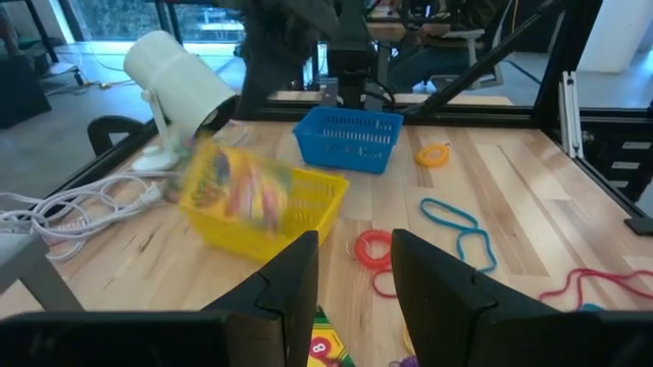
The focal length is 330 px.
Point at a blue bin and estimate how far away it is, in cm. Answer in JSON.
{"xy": [334, 138], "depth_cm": 47.2}
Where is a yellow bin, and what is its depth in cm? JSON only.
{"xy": [318, 192], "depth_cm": 38.4}
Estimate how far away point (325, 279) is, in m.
0.329
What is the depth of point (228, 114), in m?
0.567
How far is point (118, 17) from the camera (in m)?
4.028
